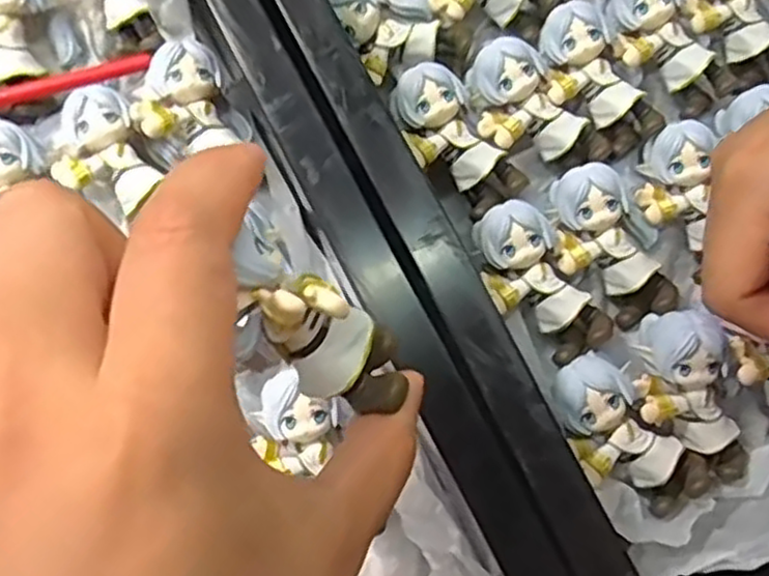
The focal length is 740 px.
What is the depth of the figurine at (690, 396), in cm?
27.0
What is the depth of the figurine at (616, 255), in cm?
28.6
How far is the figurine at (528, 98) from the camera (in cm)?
29.1
